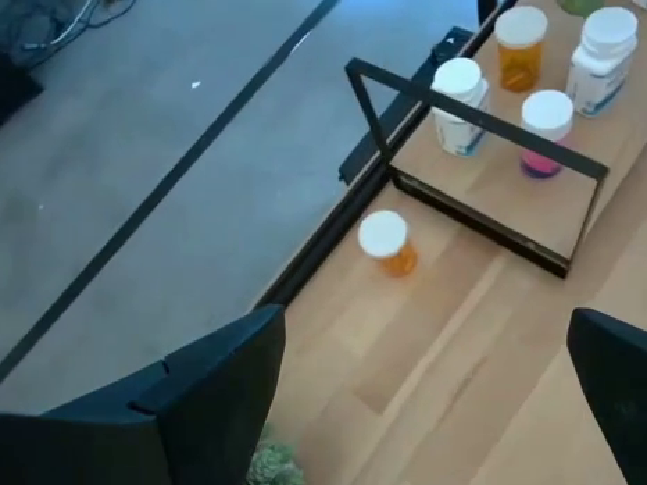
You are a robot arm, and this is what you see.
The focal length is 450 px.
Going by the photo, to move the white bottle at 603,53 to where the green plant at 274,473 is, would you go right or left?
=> left
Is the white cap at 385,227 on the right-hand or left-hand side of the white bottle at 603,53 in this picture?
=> left
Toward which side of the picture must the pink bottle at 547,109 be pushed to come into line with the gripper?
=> left
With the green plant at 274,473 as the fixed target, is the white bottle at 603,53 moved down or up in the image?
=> down
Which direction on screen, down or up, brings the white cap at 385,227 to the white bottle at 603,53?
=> up
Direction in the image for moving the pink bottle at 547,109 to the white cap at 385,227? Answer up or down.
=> down
